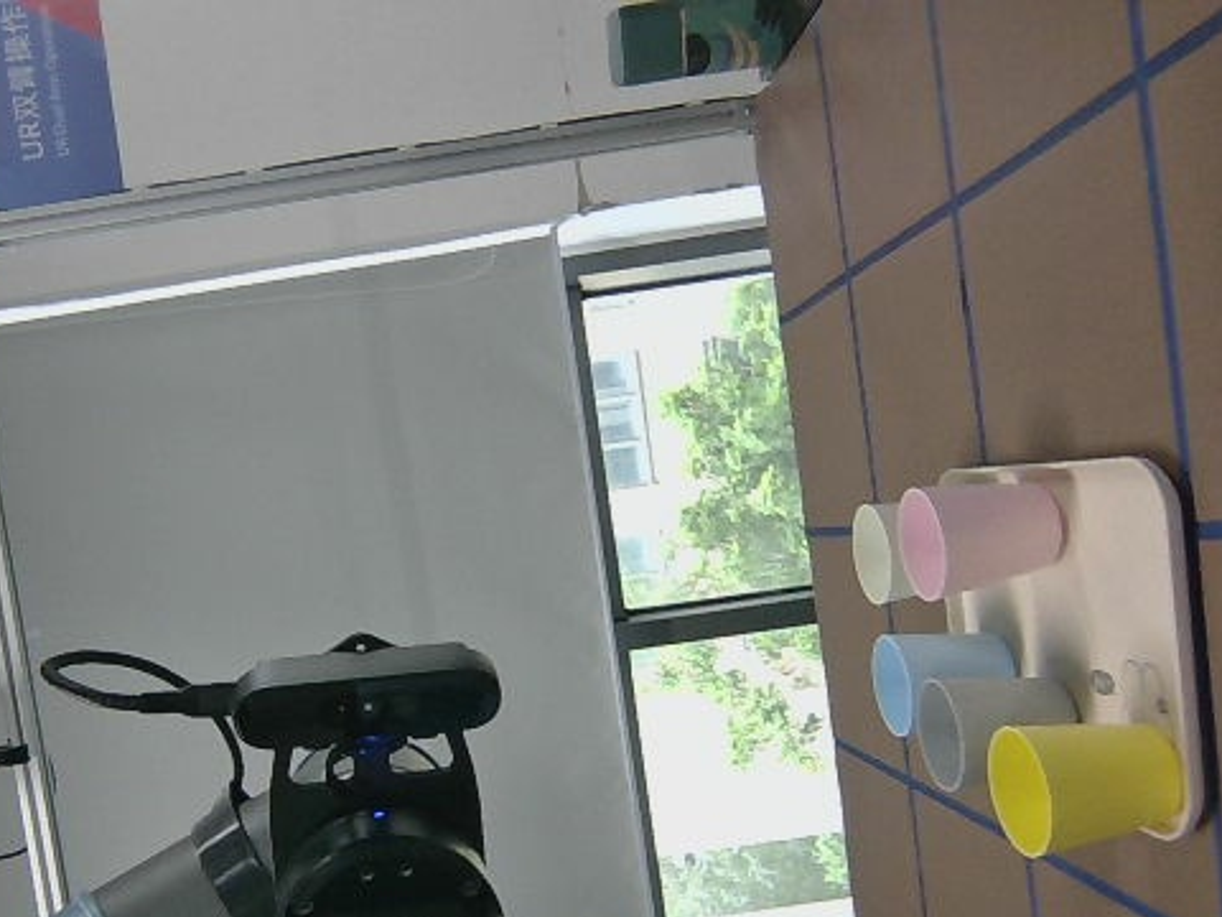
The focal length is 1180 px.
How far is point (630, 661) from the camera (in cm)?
235.0
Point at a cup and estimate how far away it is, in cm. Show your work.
Position in the image: (1070, 788)
Edges: (1084, 727), (1087, 841)
Apparent size = sqrt((1087 - 1084)**2 + (841 - 727)**2) = 114 px
Real size ~ 6.5 cm
Depth = focal length * real size / apparent size = 1180 * 6.5 / 114 = 67.3 cm
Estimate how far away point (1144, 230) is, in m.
0.622
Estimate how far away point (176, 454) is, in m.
2.264
